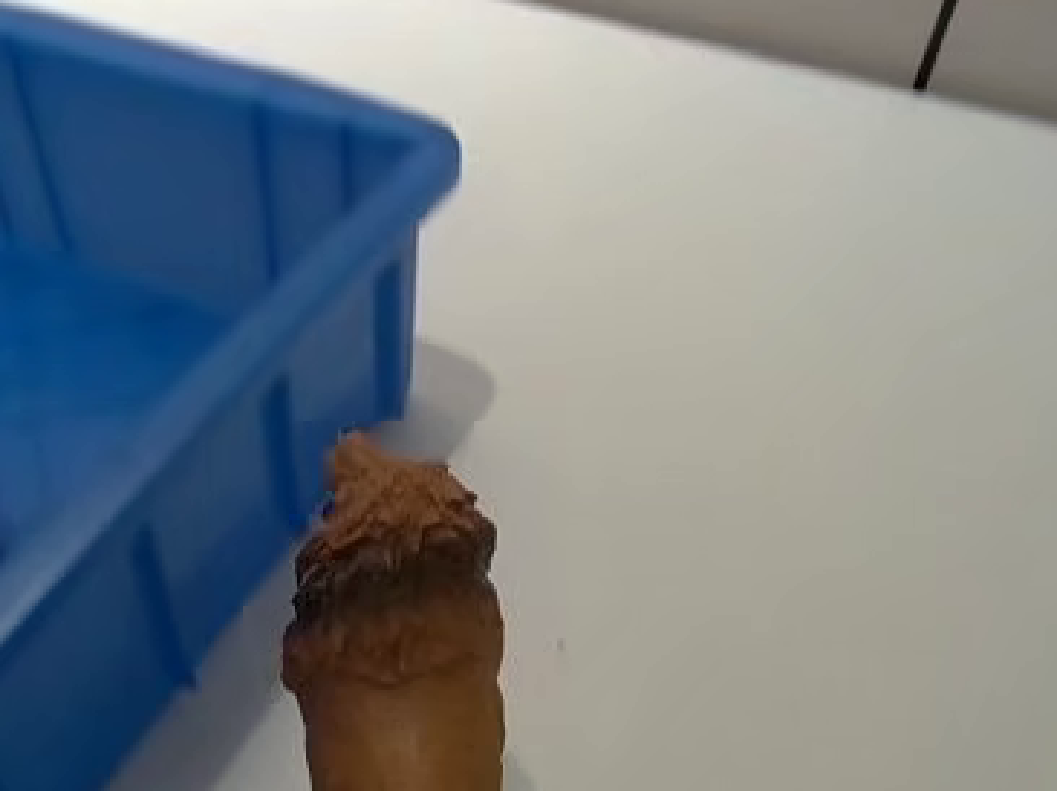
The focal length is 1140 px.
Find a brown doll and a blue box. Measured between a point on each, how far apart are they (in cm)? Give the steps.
Brown doll: pixel (397, 650), depth ≈ 16.1 cm
Blue box: pixel (327, 157), depth ≈ 26.5 cm
Difference across the image ≈ 10.8 cm
Depth difference = 26.5 − 16.1 = 10.4 cm
Total distance = √(difference across the image² + depth difference²) = √(10.8² + 10.4²) = 15.0 cm
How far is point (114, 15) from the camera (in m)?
0.448
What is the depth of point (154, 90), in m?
0.277
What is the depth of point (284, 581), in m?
0.261
